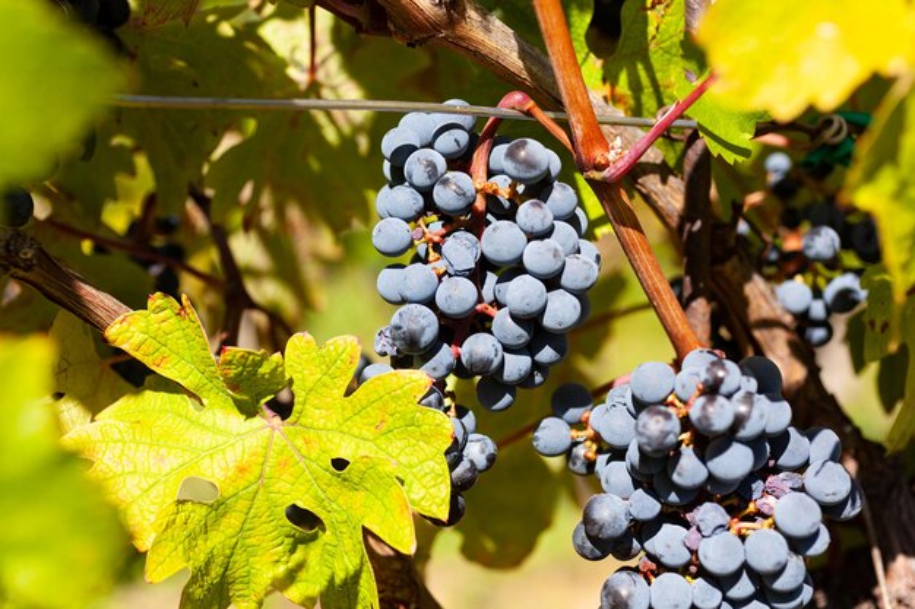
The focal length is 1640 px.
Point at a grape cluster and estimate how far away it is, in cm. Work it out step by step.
Position in the image: (478, 269)
Edge pixels: (458, 517), (464, 102)
Apparent span = √((464 − 458)² + (517 − 102)²) = 415 px
Physical span ≈ 12.5 cm
Depth = focal length × physical span ÷ apparent span = 1640 × 12.5 ÷ 415 = 49.4 cm
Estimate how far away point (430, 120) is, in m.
0.500
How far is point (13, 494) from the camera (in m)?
0.359
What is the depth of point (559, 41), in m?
0.474
